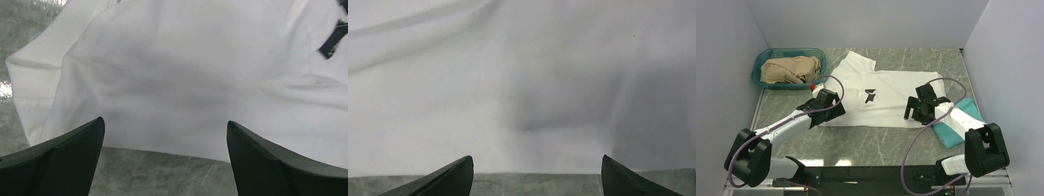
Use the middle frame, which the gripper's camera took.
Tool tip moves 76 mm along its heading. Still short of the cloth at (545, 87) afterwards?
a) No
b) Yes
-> a
